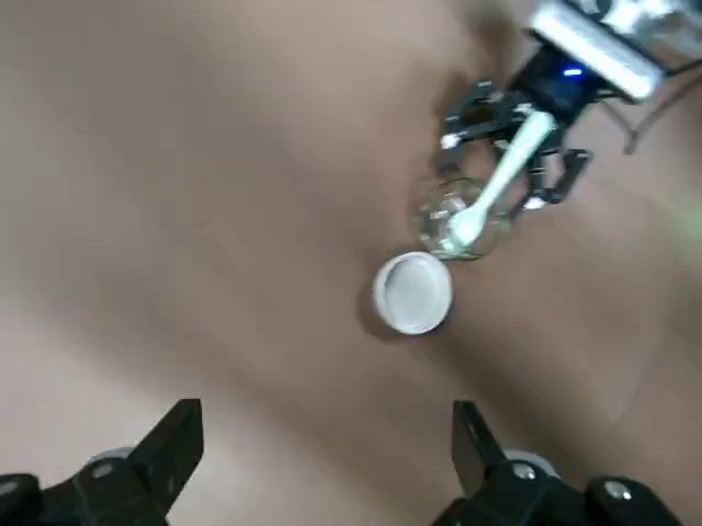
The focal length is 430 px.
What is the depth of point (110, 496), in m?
0.09
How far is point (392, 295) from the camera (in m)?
0.43
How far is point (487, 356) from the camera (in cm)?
49.2
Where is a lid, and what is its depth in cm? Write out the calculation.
Position in the image: (414, 292)
Edge pixels: (412, 251), (412, 335)
Apparent size = 335 - 251 = 84 px
True size: about 8.7 cm
Depth = focal length * true size / apparent size = 430 * 8.7 / 84 = 44.5 cm
